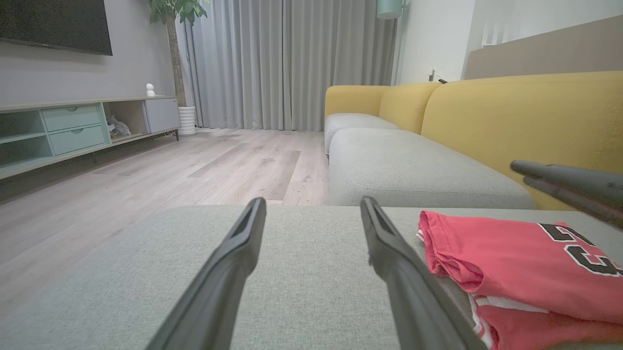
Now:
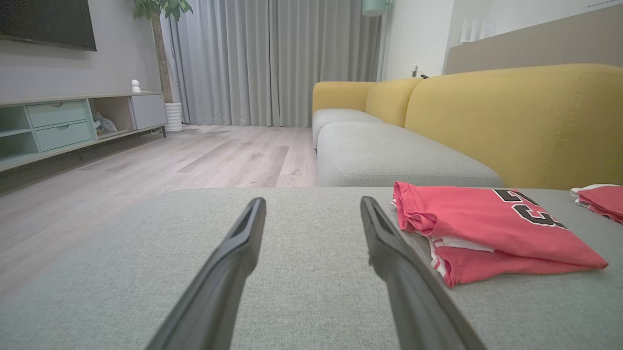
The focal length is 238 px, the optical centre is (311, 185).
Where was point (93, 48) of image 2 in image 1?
[109, 53]
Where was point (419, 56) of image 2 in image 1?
[437, 60]
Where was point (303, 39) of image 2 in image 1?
[316, 42]
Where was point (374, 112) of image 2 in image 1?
[388, 117]
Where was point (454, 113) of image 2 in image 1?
[477, 122]
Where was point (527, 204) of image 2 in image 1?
[582, 245]
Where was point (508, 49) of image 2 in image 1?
[536, 53]
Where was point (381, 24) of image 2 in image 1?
[397, 27]
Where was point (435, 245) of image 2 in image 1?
[476, 302]
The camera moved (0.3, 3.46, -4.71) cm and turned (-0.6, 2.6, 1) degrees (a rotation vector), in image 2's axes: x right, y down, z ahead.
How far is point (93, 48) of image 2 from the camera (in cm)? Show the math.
Match in image 1: (109, 53)
Lens distortion: too large to triangulate
Depth by eye ≈ 194.6 cm
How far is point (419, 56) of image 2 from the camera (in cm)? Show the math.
Match in image 1: (437, 60)
Lens distortion: small
Corrected for the turn = (437, 60) rotated by (0.6, -2.6, -1) degrees = (422, 58)
Parallax in x = 422 - 419 = 3 px, too small to triangulate
Depth by eye ≈ 208.5 cm
